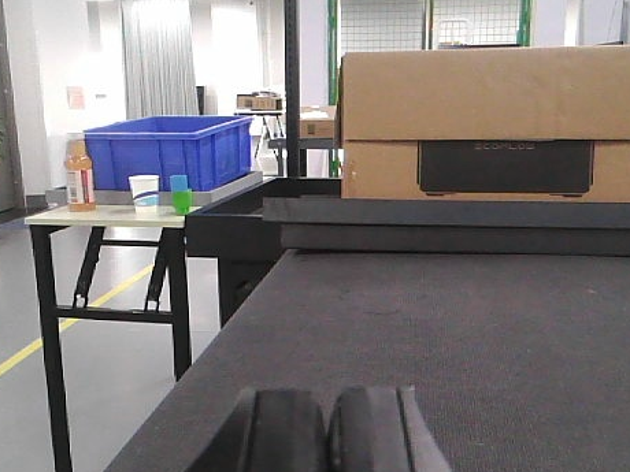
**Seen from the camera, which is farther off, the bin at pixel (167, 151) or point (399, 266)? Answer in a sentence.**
The farther one is the bin at pixel (167, 151).

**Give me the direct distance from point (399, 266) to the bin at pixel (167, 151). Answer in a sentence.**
That's roughly 1081 millimeters.

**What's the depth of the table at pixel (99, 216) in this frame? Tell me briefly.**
Looks like 1755 millimeters.

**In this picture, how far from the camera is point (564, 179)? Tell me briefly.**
Maybe 1045 millimeters.

